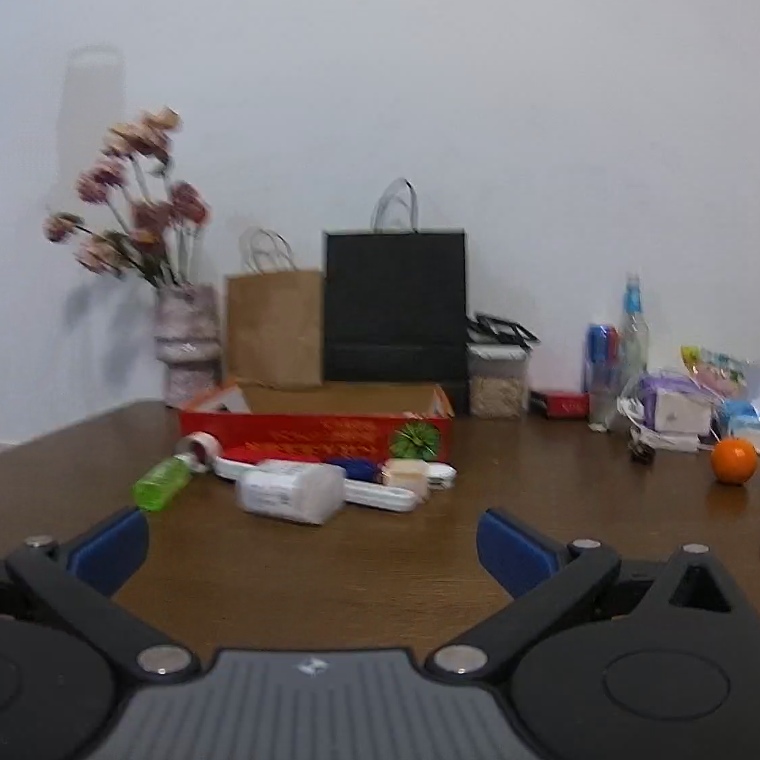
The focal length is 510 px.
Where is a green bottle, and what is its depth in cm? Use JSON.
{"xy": [168, 476], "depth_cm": 50.2}
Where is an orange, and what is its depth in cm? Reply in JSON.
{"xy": [733, 458], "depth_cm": 44.4}
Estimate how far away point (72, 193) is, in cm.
107.8
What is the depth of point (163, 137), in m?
0.70
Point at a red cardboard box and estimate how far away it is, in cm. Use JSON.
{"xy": [375, 421], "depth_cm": 57.2}
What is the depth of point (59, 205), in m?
1.09
